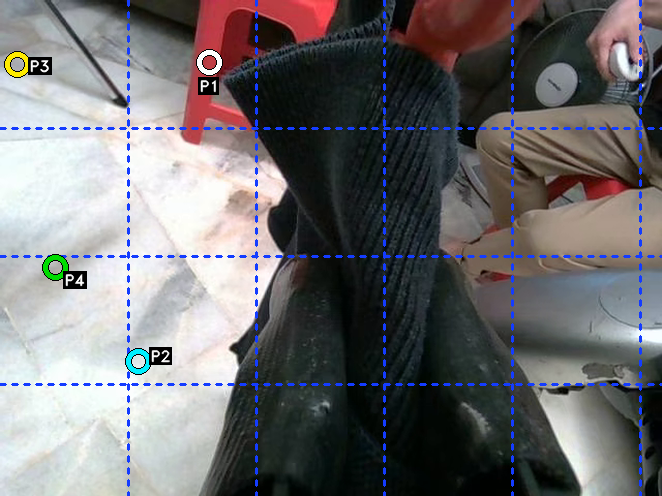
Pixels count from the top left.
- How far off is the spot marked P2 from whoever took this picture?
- It's about 31.0 in away.
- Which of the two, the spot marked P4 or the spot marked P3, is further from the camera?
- The spot marked P3 is deeper.
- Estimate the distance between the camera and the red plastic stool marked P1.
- 37.8 in.
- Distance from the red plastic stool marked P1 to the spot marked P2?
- Straight line: 26.5 in.
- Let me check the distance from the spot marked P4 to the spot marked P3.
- Straight line: 25.5 in.
